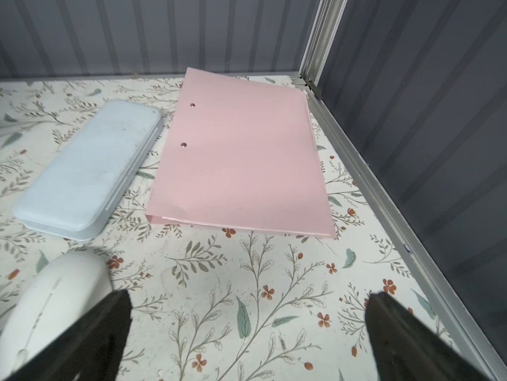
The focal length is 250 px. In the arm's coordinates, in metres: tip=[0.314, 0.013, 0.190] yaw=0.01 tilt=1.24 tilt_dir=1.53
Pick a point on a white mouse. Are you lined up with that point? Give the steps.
White mouse: pixel (72, 283)
Where the gripper would land if it went straight down: (224, 373)
Offset right in the picture: about -0.144 m
Offset up in the picture: about 0.053 m
Picture right, in the arm's axes = (cos(yaw), sin(yaw)) = (cos(0.01), sin(0.01)) = (1.000, 0.010)
Picture up, in the arm's axes = (-sin(yaw), cos(yaw)) = (-0.010, 1.000)
Move = offset right * picture right + offset up * picture up = -0.144 * (1.000, 0.010) + 0.053 * (-0.010, 1.000) = (-0.145, 0.052) m
New position = tip + move = (0.314, 0.013) + (-0.145, 0.052) = (0.169, 0.065) m
Length of the move = sqrt((-0.145)^2 + 0.052^2) = 0.154 m
Lined up (within 0.02 m)? 0.154 >= 0.02, so no
